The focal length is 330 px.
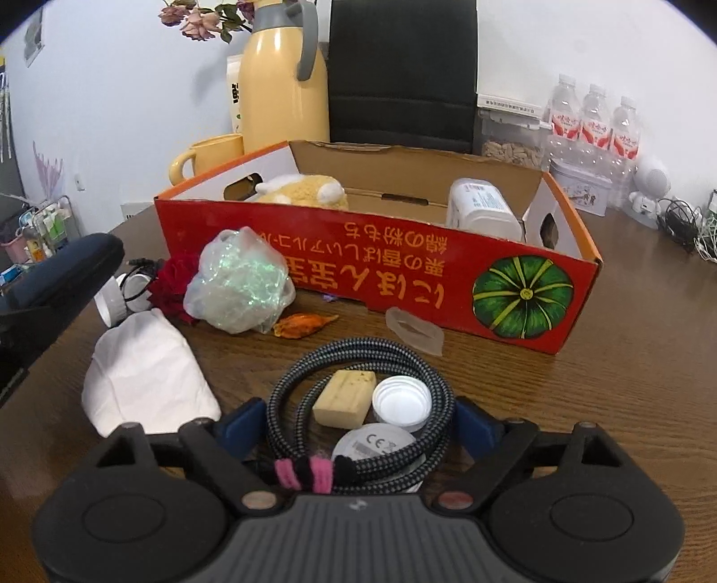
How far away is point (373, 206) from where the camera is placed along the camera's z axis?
373 mm

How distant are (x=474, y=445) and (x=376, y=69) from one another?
1.867ft

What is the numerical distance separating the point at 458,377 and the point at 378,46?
0.537m

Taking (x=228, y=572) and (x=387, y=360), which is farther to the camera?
(x=387, y=360)

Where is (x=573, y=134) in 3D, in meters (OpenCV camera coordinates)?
(0.372, -0.329, 0.421)

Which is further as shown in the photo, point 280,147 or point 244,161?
point 280,147

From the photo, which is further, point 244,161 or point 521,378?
point 244,161

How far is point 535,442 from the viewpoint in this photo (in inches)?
3.11

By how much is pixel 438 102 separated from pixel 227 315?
0.473 m

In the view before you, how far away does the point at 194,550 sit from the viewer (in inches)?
1.53

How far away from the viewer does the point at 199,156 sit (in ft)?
1.443

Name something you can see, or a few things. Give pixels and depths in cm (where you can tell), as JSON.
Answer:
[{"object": "coiled cable", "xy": [358, 403]}, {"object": "red box", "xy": [381, 273], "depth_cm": 19.9}, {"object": "white cloth", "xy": [143, 381], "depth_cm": 15.9}]

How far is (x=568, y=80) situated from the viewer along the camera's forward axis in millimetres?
377

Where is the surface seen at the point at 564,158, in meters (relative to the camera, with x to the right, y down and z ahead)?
(0.362, -0.291, 0.454)

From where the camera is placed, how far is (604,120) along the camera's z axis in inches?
15.20

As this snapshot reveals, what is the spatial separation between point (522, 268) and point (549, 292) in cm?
2.2

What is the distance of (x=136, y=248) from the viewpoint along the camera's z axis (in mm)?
324

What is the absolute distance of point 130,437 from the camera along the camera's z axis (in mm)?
72
